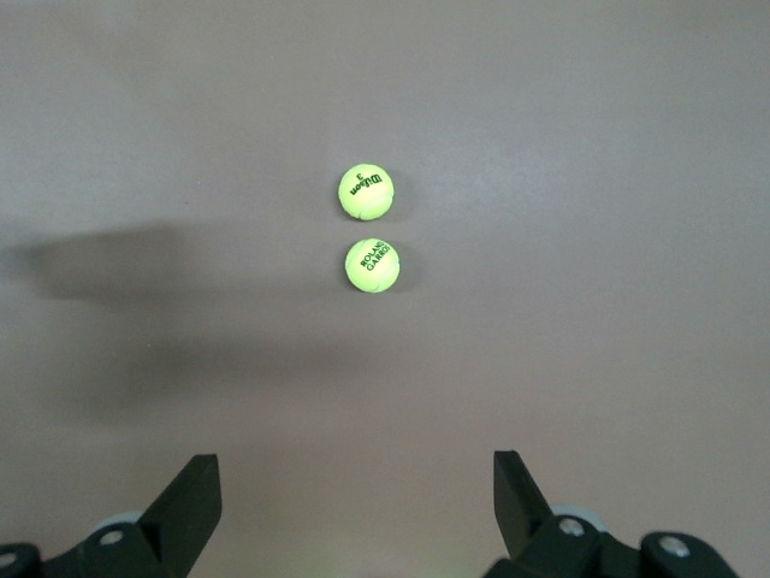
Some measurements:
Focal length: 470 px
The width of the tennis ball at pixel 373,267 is 6.5 cm.
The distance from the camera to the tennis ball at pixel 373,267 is 56.9 cm.
